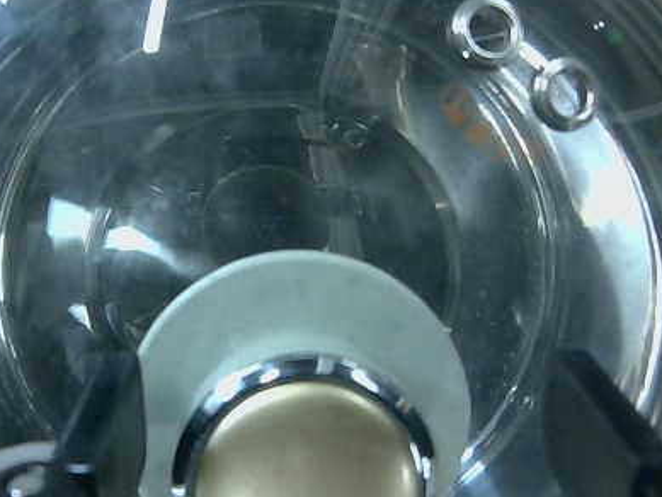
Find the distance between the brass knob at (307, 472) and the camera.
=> 131mm.
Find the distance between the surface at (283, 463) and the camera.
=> 131mm.
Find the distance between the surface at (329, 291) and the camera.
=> 148mm.
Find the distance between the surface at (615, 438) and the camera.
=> 121mm.
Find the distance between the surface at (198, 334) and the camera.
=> 148mm.
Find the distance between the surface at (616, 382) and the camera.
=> 213mm.
